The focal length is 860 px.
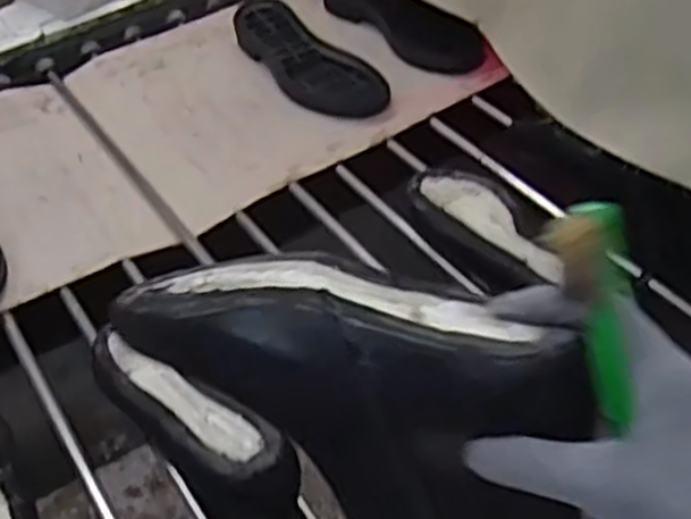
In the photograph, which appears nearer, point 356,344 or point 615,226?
point 356,344

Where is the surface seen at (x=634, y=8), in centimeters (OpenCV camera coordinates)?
(23.0, -20.0, 69.4)

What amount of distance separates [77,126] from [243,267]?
0.588 meters

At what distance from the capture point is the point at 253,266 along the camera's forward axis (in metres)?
0.440

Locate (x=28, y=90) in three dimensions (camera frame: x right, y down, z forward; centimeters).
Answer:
(-38.1, -20.3, 101.7)

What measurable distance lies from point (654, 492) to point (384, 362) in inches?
4.52

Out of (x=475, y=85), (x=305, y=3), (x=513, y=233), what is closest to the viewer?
(x=513, y=233)

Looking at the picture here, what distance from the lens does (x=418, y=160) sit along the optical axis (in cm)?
86.4

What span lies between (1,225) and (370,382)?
0.579 meters

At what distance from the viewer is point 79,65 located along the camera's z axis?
1.048m

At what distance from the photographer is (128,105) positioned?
97.8 cm

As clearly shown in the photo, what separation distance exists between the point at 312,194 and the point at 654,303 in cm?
32.4

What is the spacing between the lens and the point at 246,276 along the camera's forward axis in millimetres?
427

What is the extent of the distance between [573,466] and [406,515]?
86 millimetres

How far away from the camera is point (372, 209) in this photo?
825 mm

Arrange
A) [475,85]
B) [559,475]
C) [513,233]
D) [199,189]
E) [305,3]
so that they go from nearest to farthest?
[559,475], [513,233], [199,189], [475,85], [305,3]

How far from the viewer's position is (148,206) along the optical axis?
84.9cm

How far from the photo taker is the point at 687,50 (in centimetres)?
67.3

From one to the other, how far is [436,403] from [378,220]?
0.452m

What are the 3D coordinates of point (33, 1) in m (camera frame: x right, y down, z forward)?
(-0.397, -0.328, 1.073)

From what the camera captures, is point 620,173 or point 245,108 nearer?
point 620,173

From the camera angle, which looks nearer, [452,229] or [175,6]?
[452,229]

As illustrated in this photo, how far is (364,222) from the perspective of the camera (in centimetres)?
81.2
